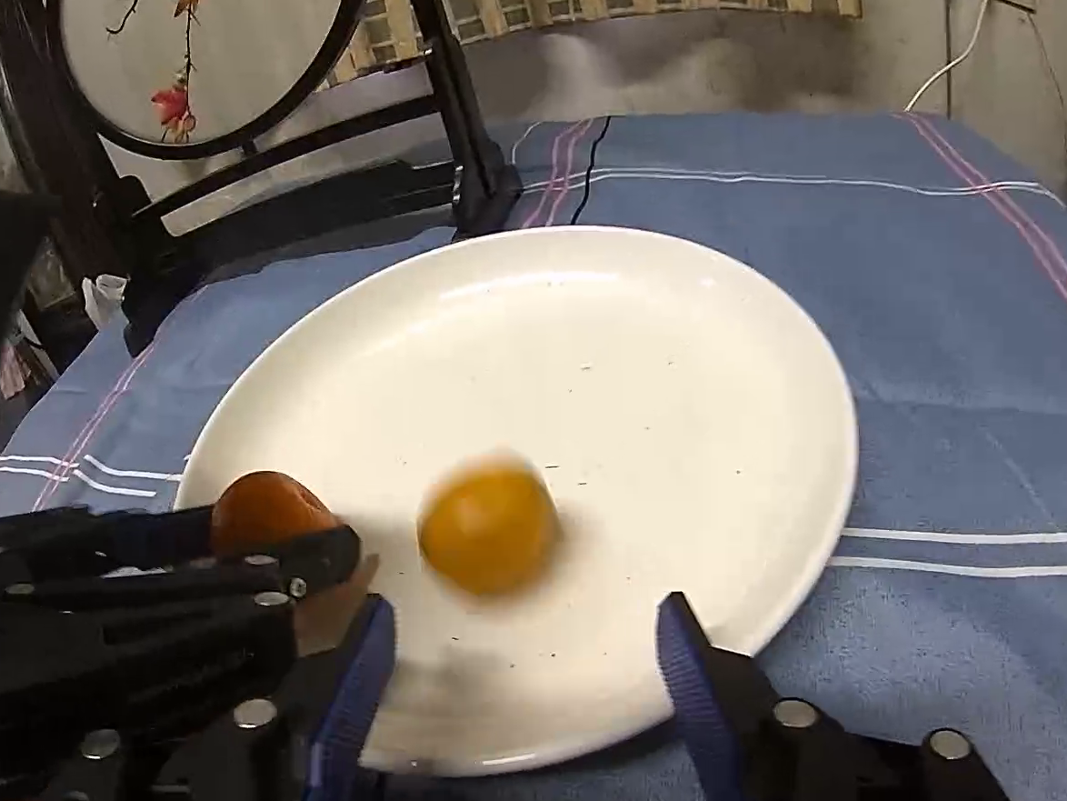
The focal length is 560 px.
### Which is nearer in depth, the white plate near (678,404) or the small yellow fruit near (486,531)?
The nearer one is the small yellow fruit.

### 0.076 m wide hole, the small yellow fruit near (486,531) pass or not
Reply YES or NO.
YES

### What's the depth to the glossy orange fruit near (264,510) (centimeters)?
I'd estimate 16.2 cm.

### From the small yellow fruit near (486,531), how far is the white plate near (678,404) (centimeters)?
~9.7 cm

